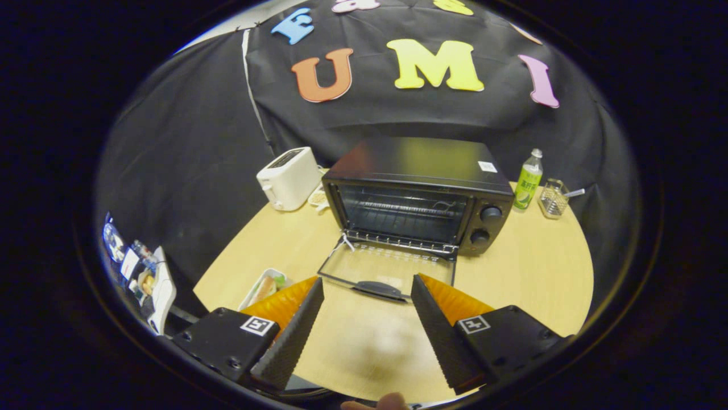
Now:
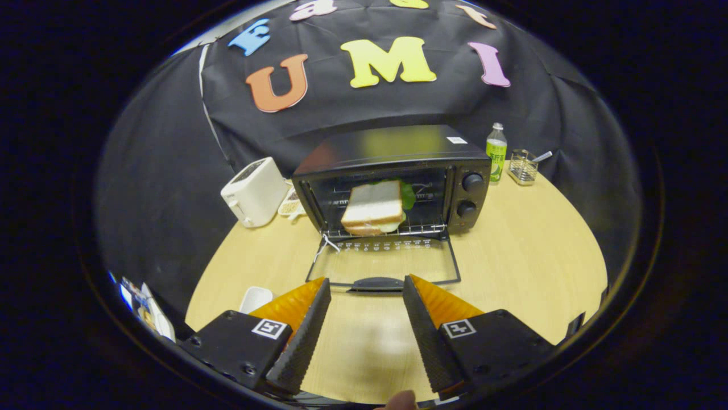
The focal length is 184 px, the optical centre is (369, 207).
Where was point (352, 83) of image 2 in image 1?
[397, 83]
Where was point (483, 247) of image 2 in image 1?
[486, 274]
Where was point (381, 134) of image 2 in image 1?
[417, 144]
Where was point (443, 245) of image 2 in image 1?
[449, 265]
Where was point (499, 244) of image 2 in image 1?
[502, 274]
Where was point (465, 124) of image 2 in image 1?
[507, 142]
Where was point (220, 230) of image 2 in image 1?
[250, 208]
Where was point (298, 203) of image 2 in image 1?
[328, 197]
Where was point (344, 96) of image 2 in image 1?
[388, 95]
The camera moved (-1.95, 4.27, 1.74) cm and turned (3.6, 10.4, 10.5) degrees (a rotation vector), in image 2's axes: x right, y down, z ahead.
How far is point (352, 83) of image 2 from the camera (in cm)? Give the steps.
Same point in image 1: (397, 83)
Lens distortion: too large to triangulate
Depth by eye ≈ 54.6 cm
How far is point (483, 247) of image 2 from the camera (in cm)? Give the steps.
Same point in image 1: (486, 274)
Lens distortion: too large to triangulate
Depth by eye ≈ 30.4 cm
